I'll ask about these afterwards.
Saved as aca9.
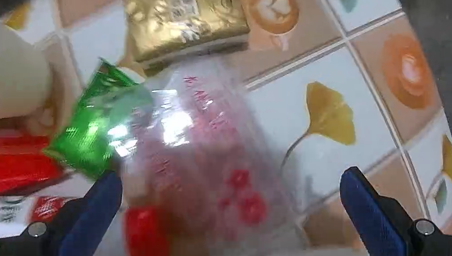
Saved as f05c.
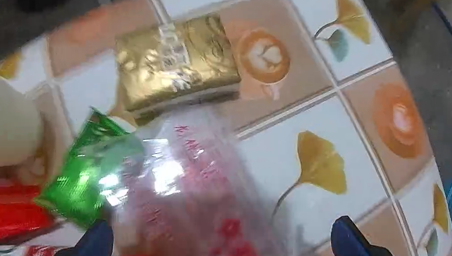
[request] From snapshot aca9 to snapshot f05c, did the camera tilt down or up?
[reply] up
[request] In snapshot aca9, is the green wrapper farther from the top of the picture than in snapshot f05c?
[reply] no
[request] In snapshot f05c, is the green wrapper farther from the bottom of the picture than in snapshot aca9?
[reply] no
